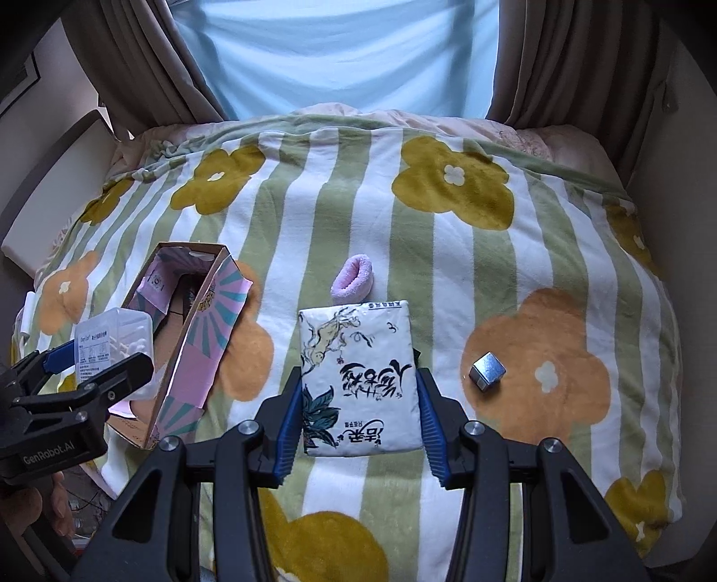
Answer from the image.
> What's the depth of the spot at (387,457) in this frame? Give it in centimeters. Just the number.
31.3
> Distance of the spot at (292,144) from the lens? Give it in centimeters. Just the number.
56.0
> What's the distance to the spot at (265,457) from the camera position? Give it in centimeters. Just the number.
6.8
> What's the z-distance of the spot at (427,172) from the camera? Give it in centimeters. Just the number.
47.6
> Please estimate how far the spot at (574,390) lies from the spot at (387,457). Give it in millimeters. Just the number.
292
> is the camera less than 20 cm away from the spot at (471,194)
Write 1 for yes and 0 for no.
0
